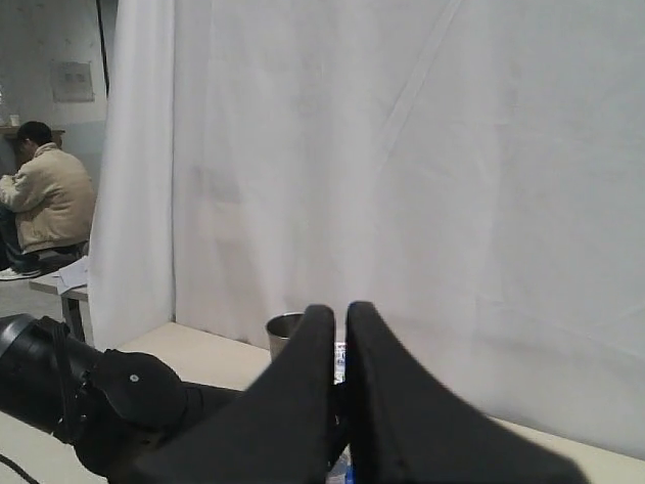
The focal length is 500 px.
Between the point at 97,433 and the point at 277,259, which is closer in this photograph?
the point at 97,433

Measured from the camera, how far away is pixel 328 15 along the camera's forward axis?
767 mm

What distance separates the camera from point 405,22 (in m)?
0.71

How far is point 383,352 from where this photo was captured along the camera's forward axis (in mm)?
91

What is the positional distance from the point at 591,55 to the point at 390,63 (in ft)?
0.86

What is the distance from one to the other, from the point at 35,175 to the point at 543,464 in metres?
3.28

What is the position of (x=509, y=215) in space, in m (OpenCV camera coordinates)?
(0.264, -0.038, 0.713)

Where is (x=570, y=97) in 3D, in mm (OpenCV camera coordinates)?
(316, -184, 640)

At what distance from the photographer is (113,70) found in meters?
0.86

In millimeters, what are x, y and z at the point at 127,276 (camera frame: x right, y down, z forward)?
(-376, 66, 978)

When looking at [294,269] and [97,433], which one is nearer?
[97,433]

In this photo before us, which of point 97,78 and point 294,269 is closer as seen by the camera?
point 294,269

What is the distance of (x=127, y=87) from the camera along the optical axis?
34.39 inches

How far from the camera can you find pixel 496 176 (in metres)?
0.71

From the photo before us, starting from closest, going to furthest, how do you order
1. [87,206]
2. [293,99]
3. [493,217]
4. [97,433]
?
[97,433]
[493,217]
[293,99]
[87,206]

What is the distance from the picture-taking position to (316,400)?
7.4 cm

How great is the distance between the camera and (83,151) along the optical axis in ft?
11.76

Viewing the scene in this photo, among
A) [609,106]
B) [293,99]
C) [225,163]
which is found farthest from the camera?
[225,163]

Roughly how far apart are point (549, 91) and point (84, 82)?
351.5 cm

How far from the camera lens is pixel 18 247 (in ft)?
10.28

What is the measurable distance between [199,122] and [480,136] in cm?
51.3

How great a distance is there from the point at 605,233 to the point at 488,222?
0.15m

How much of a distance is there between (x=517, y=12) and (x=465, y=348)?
0.49 meters
